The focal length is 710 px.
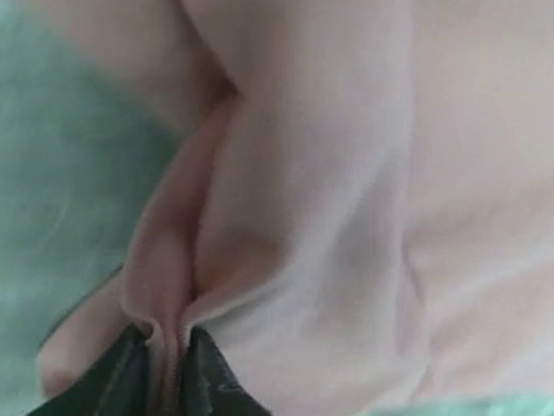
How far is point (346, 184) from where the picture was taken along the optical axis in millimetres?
159

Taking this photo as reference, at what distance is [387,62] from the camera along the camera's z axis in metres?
0.15

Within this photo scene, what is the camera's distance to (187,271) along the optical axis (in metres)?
0.15

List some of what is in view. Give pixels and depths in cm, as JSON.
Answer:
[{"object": "pink cloth", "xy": [471, 180], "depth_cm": 19.3}]

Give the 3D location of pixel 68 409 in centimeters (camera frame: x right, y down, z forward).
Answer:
(-2.8, 2.7, 9.2)

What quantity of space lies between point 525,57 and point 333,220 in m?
0.06

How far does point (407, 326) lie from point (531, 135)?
61mm

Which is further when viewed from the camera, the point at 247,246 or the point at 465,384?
the point at 465,384

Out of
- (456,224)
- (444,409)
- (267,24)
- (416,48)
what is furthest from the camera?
(444,409)

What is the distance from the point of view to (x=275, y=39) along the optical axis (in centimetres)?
14.0

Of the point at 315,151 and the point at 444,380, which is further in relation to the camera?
the point at 444,380

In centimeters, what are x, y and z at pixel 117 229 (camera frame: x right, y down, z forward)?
(-3.7, 0.5, 16.3)

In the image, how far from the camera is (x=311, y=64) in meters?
0.14

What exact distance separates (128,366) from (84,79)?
0.06 meters

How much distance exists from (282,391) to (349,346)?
0.02 metres

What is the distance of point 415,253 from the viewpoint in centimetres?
20.1

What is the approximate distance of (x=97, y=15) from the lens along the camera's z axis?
0.438 ft

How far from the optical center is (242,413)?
0.310ft
